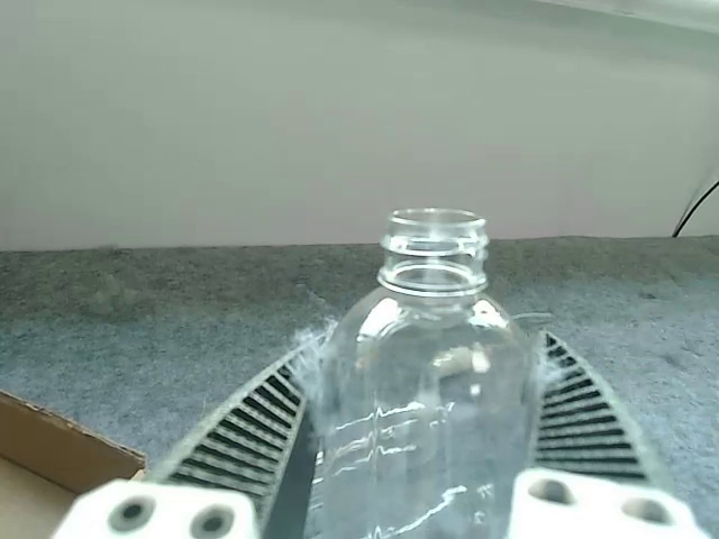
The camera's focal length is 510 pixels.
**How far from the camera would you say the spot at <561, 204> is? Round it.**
0.56 m

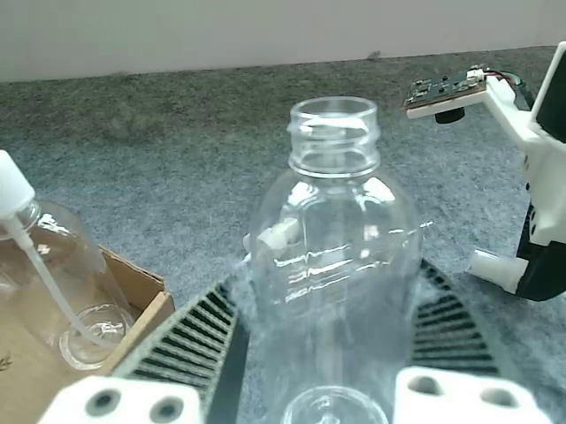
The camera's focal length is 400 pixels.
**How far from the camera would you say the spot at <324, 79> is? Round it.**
0.40 m

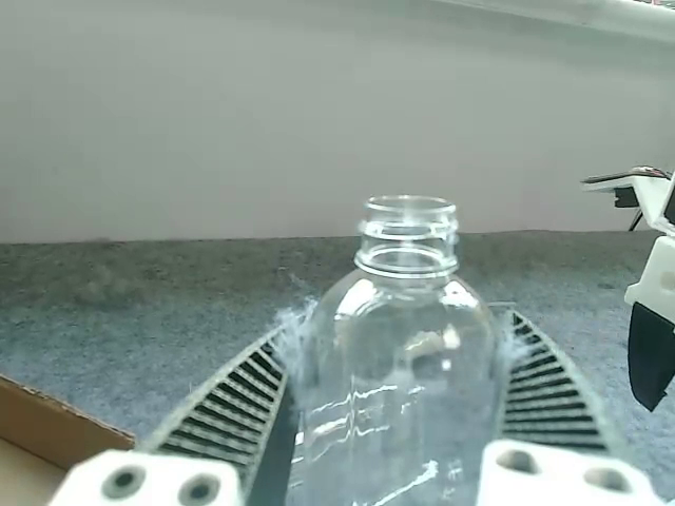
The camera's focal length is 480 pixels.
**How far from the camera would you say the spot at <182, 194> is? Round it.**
0.44 m

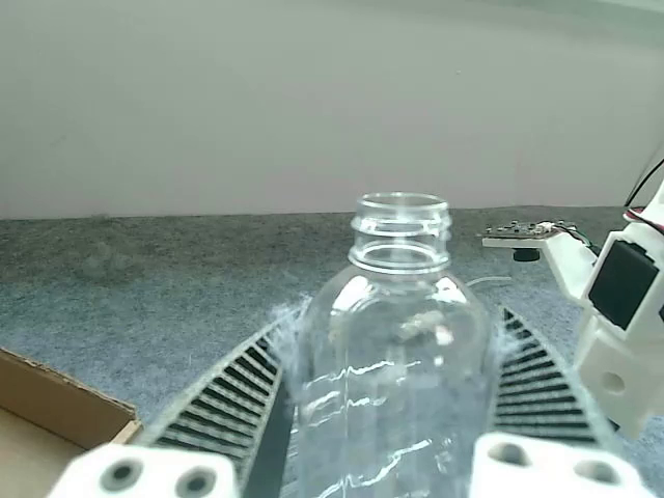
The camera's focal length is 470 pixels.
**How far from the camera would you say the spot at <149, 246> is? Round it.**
0.40 m

